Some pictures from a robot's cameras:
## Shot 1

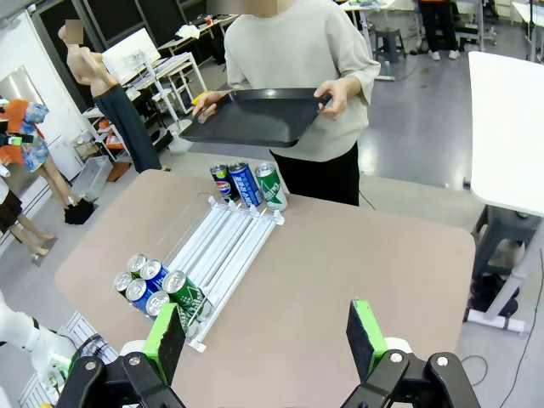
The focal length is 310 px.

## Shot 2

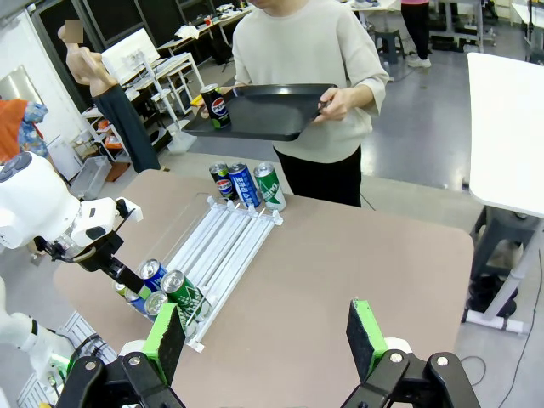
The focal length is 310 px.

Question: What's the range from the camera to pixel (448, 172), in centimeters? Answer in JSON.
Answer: {"result_cm": 192.6}

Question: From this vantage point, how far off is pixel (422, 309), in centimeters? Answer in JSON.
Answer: {"result_cm": 51.9}

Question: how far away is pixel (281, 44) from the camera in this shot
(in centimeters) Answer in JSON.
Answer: {"result_cm": 74.1}

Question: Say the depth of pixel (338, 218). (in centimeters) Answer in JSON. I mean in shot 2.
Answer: {"result_cm": 73.1}

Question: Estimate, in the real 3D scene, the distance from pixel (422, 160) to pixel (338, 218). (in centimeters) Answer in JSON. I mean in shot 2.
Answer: {"result_cm": 168.4}

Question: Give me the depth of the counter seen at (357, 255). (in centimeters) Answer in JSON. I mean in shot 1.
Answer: {"result_cm": 64.7}

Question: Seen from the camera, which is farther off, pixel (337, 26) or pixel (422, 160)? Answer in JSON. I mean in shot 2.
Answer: {"result": "pixel (422, 160)"}

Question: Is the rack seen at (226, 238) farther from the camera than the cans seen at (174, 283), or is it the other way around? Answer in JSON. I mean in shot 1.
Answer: {"result": "rack"}

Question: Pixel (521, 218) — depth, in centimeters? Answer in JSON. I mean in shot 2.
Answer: {"result_cm": 106.5}

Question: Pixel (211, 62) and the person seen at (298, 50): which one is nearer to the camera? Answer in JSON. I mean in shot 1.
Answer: {"result": "person seen at (298, 50)"}

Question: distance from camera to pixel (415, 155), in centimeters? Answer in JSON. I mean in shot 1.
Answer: {"result_cm": 211.0}

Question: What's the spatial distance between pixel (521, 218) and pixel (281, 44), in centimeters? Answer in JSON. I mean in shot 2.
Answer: {"result_cm": 124.0}

